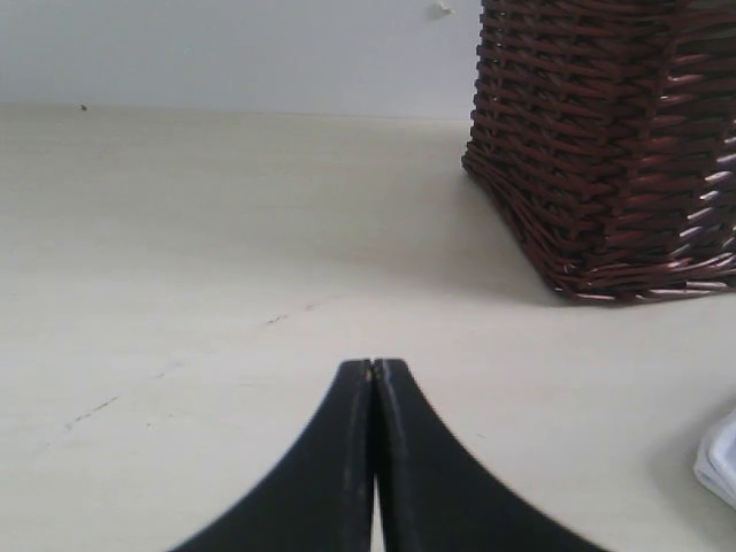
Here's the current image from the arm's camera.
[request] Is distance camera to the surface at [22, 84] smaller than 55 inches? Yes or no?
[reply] yes
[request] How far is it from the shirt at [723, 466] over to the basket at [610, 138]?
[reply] 7.7 inches
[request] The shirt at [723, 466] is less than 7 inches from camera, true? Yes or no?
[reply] no
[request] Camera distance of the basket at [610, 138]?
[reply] 13.9 inches
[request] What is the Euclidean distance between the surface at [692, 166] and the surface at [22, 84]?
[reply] 25.9 inches
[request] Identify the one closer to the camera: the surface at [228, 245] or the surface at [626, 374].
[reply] the surface at [626, 374]
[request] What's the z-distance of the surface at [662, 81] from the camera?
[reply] 12.4 inches
